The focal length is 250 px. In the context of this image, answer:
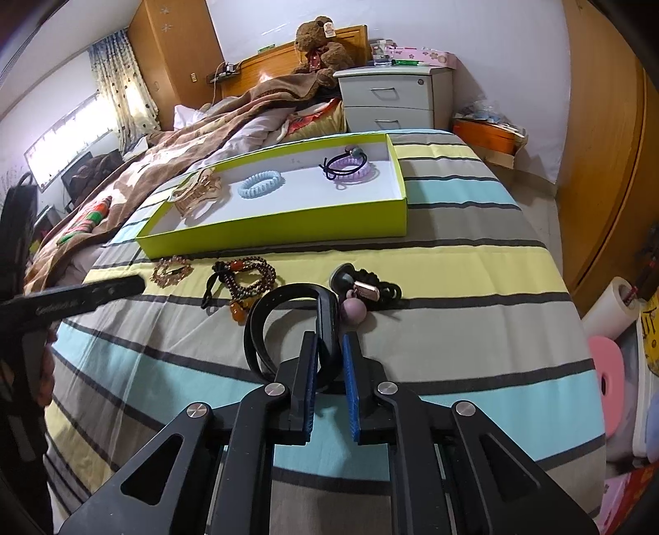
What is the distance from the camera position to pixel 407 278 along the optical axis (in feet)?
0.521

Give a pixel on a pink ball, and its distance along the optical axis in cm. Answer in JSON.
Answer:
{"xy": [354, 311], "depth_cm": 13.9}

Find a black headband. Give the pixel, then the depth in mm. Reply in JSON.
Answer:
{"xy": [284, 304], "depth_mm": 166}

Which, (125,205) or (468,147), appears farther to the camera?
(125,205)

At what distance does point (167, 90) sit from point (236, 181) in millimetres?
2252

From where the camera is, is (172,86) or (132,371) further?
(172,86)

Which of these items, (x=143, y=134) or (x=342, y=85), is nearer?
(x=342, y=85)

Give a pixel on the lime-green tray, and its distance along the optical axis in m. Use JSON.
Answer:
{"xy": [288, 224], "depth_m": 0.186}

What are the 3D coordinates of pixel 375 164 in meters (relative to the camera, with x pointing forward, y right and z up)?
(0.271, 0.056, 0.130)

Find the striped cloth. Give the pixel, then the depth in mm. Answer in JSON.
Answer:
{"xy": [473, 337], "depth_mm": 123}

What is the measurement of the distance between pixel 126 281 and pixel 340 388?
0.186 metres

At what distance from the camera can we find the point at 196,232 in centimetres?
20.1

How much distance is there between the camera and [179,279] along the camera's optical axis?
0.677 feet

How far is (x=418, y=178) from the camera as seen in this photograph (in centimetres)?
23.8

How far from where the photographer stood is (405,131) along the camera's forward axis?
34.6cm

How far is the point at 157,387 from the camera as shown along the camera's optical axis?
137 millimetres

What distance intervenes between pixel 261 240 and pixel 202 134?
4.105 feet

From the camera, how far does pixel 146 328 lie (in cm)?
17.6

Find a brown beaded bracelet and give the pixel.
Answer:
(244, 282)

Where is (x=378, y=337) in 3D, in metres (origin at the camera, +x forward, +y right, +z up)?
(0.137, 0.028, -0.034)

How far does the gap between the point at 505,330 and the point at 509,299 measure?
2.3 centimetres

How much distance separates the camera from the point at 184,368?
14.5cm
